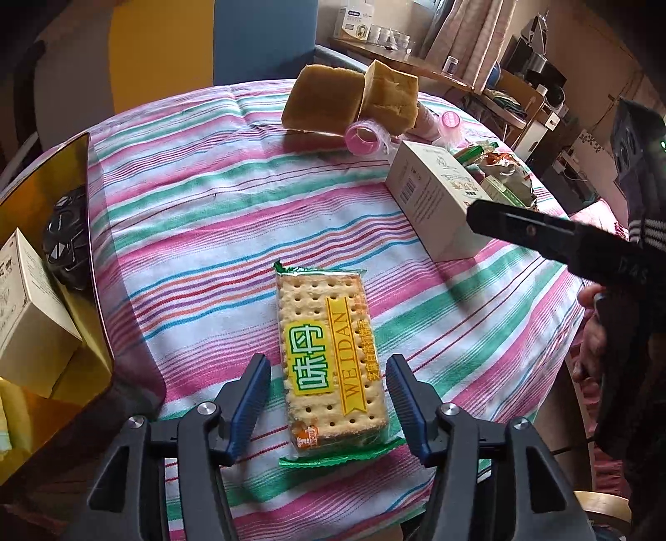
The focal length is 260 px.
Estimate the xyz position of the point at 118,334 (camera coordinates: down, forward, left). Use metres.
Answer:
(0.018, 0.078, 0.086)

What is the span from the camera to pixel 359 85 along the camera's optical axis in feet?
0.640

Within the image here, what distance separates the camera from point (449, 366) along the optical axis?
0.137m

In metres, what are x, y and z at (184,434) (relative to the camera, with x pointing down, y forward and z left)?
(0.044, 0.061, 0.044)

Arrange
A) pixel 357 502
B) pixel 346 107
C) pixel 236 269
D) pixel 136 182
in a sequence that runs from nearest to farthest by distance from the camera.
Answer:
pixel 357 502 → pixel 236 269 → pixel 136 182 → pixel 346 107

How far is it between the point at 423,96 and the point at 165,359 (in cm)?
64.7

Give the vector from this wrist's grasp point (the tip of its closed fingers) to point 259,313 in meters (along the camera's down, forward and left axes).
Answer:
(-0.022, 0.008, 0.038)

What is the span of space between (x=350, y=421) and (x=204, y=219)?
16.0 centimetres

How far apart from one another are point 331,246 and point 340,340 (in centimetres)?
7.3

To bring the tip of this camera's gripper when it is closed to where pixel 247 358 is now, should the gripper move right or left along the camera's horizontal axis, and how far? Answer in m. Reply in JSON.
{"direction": "left", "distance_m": 0.041}

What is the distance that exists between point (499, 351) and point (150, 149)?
377 millimetres

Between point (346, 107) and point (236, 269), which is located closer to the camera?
point (236, 269)

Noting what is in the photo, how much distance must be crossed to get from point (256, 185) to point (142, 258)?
0.106 metres

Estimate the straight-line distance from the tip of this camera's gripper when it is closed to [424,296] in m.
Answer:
0.077

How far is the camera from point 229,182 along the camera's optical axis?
18.9 centimetres

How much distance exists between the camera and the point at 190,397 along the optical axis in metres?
0.108

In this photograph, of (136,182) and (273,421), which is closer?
(273,421)

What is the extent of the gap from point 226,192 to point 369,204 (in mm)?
115

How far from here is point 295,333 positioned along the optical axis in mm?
117

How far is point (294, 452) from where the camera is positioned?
106 mm

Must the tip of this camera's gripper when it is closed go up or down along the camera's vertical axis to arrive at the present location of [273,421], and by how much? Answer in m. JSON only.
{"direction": "down", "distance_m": 0.029}

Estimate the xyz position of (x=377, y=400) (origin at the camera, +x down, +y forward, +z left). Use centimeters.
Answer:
(5.1, 10.9, -2.3)

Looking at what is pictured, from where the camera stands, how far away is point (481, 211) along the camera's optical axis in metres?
0.116

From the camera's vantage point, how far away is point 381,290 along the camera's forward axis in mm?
158

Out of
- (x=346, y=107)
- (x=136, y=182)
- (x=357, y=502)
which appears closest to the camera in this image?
(x=357, y=502)

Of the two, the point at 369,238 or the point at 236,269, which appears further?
the point at 369,238

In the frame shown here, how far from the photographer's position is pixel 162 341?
119 mm
